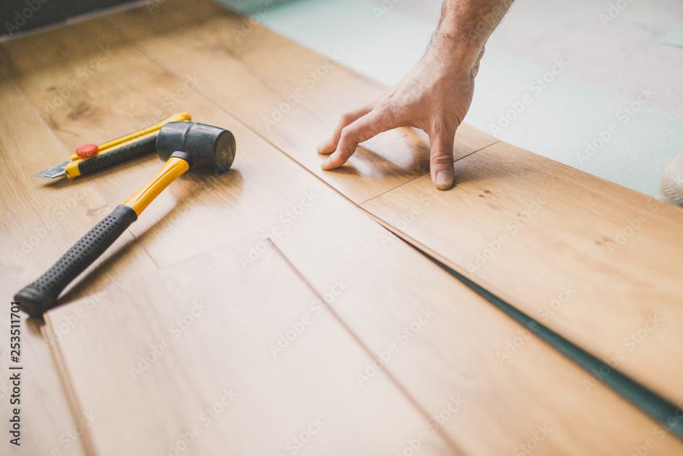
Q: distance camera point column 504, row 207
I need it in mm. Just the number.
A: 611
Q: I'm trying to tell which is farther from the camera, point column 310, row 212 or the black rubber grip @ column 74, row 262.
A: point column 310, row 212
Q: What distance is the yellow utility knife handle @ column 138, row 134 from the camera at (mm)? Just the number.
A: 735
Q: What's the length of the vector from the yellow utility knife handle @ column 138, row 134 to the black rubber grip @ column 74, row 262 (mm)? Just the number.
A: 247
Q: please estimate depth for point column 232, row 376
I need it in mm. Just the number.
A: 473
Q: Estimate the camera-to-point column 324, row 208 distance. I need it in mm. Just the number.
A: 636
